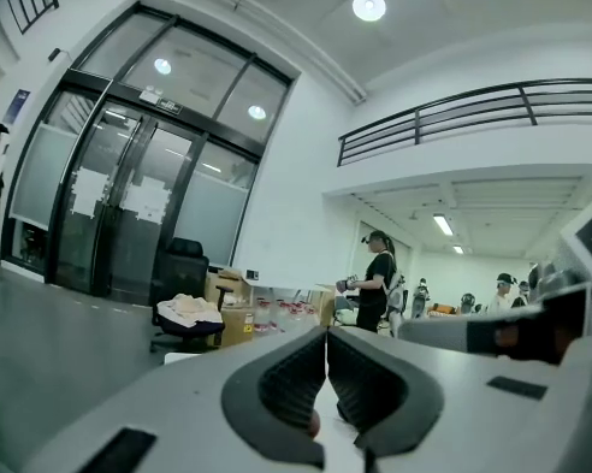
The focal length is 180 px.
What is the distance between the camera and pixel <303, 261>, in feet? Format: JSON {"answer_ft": 10.0}
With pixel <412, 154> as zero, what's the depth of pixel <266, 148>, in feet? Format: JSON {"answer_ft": 3.0}
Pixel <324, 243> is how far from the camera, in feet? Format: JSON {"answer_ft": 10.7}
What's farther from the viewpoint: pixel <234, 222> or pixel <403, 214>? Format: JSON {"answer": "pixel <403, 214>"}
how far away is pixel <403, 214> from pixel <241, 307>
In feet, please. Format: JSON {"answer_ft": 12.5}
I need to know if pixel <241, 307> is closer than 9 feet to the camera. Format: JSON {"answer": true}
